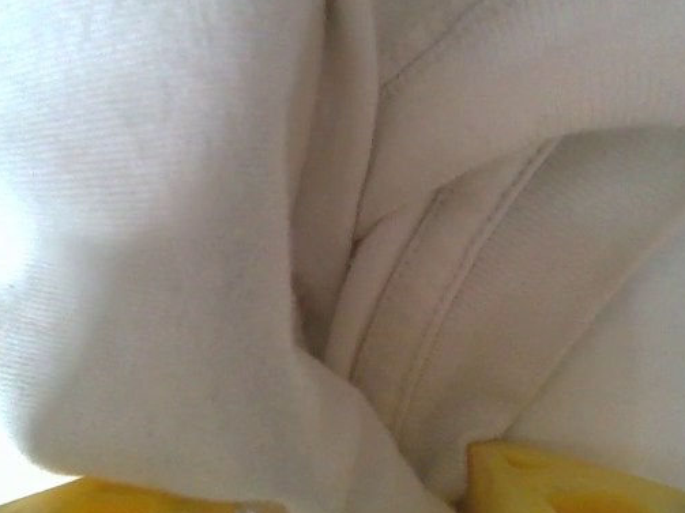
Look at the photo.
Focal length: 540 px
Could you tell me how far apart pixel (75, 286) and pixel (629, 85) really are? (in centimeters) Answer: Close to 6.9 centimeters.
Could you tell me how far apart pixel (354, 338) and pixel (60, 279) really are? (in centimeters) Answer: Close to 4.0 centimeters.
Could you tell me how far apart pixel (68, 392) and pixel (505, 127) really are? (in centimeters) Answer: Close to 6.3 centimeters.
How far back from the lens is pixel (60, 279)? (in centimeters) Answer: Around 6.4 centimeters.
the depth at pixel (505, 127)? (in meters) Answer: The camera is 0.066 meters from pixel (505, 127).
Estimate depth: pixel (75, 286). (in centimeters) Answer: The depth is 6.3 centimeters.
